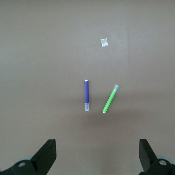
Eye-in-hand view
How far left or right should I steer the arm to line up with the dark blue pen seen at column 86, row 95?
left: 73 mm
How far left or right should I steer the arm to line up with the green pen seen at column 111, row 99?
right: 27 mm
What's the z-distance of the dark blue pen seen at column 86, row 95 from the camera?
586 mm
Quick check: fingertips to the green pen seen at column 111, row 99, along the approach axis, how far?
422 mm
